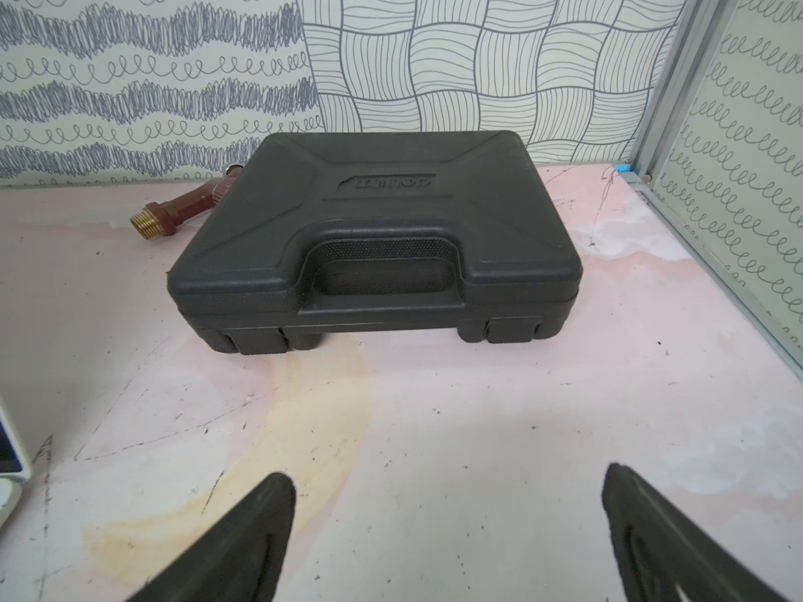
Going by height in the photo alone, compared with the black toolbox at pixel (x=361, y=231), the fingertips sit lower.
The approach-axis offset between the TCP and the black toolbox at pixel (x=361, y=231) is 13.9 centimetres.
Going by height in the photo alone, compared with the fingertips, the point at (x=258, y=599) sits lower.
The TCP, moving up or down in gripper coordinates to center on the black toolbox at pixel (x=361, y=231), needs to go 2.8 centimetres up.
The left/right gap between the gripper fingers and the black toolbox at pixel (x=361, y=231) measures 5.4 centimetres left.
